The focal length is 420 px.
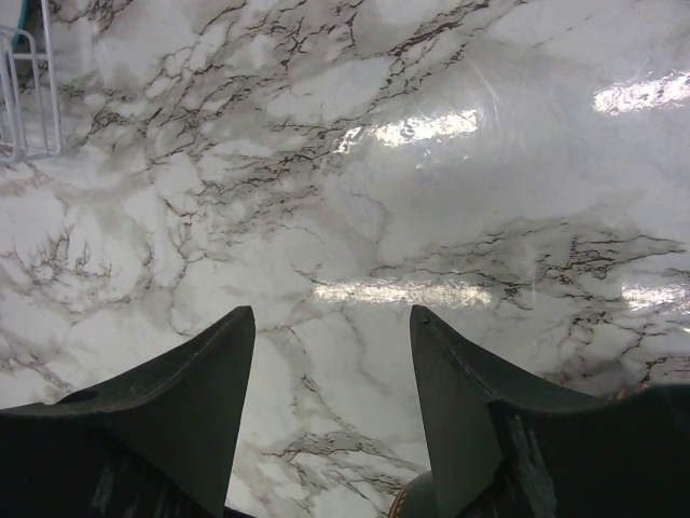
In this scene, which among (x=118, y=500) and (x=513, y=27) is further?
(x=513, y=27)

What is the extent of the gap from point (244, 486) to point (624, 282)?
29.3cm

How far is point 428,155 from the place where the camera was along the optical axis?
200mm

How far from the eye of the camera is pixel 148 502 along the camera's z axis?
7.2 cm

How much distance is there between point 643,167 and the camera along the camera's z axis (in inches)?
6.41

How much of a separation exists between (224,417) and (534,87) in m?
0.169

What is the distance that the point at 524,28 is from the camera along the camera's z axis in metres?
0.171

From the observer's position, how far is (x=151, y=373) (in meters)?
0.087

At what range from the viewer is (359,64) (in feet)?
0.675

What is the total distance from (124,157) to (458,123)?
9.29 inches

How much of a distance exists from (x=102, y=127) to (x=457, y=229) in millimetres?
263

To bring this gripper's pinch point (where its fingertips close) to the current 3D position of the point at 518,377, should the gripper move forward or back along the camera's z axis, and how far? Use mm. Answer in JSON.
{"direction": "back", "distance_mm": 66}

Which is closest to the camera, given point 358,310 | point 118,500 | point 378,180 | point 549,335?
point 118,500

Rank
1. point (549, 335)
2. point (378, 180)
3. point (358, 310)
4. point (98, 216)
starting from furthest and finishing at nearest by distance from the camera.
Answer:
point (98, 216)
point (358, 310)
point (378, 180)
point (549, 335)

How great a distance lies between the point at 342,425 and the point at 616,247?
181 mm

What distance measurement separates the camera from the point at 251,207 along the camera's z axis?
25.6cm

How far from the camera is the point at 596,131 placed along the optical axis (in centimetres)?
16.7

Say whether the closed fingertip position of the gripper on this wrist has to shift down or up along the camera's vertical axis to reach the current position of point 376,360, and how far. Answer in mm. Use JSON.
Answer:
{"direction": "down", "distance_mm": 37}

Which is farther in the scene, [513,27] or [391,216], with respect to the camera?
[391,216]

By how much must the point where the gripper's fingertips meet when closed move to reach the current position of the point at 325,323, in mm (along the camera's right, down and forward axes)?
(-7, 17, 102)

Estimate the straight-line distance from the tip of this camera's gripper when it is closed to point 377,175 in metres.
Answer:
0.093

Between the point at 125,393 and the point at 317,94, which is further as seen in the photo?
the point at 317,94

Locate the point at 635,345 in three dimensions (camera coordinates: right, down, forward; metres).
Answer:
(0.122, 0.036, 0.178)

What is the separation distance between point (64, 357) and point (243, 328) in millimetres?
372

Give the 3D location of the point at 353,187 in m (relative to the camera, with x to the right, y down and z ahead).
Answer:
(0.003, -0.039, 0.222)

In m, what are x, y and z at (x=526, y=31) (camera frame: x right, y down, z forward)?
(0.073, -0.093, 0.171)

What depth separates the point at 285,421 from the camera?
0.285 metres
